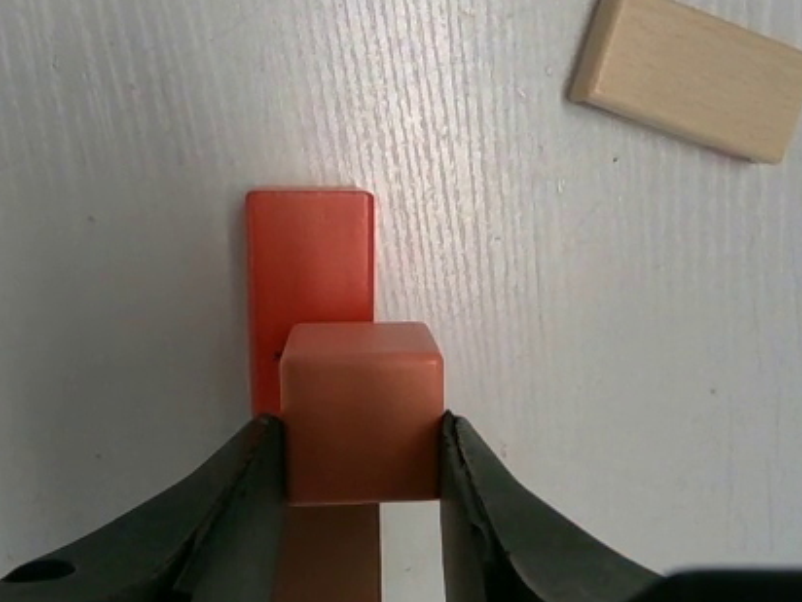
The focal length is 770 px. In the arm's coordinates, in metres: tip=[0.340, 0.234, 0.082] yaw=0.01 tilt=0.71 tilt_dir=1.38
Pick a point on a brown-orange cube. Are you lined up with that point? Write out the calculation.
Brown-orange cube: pixel (363, 382)
Where the gripper would land if it went straight down: (363, 431)
Offset right in the picture ≈ -0.001 m
Offset up in the picture ≈ 0.012 m
Picture right, in the arm's axes = (cos(yaw), sin(yaw)) = (cos(0.01), sin(0.01)) = (1.000, 0.010)
Picture up, in the arm's axes = (-sin(yaw), cos(yaw)) = (-0.010, 1.000)
Move = offset right × picture right + offset up × picture up = -0.001 × (1.000, 0.010) + 0.012 × (-0.010, 1.000) = (-0.001, 0.012) m
Goal = tip + move = (0.340, 0.234) + (-0.001, 0.012) = (0.339, 0.246) m
Distance to move = √((-0.001)² + 0.012²) = 0.012 m
Lined up (within 0.02 m)? 0.012 < 0.02, so yes
